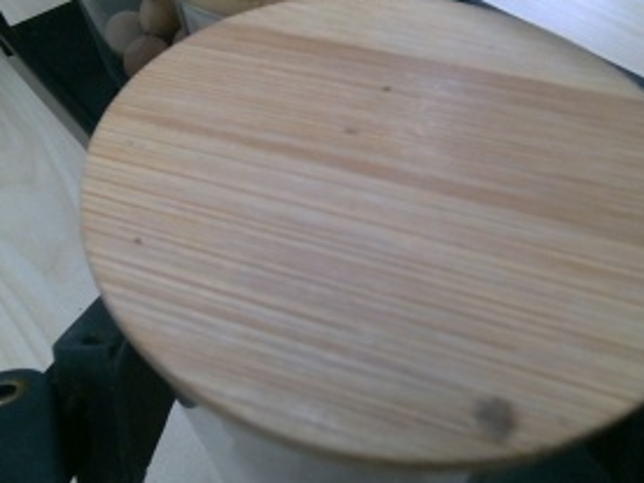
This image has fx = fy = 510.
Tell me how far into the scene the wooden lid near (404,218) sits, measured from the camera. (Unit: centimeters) 6.2 cm
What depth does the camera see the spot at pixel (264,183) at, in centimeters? 6.5 cm
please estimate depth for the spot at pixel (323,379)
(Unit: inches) 2.0 in
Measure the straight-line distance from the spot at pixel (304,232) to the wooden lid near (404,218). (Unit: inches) 0.5 in
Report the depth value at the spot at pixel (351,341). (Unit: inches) 2.1 in
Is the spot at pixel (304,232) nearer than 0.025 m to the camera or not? no
